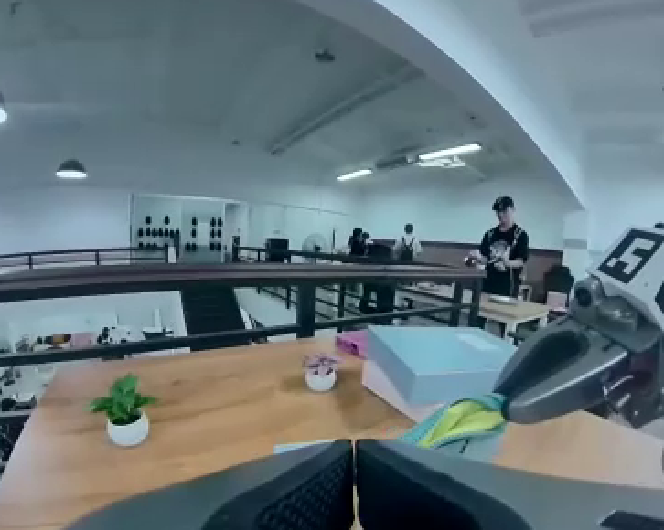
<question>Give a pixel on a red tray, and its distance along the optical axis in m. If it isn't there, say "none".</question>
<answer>none</answer>
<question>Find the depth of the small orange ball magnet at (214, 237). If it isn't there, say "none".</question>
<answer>none</answer>
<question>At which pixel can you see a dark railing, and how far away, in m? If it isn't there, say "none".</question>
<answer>(127, 284), 0.66 m</answer>
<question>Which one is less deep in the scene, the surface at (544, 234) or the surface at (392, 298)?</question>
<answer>The surface at (392, 298)</answer>
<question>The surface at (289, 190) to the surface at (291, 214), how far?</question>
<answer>0.57 m</answer>
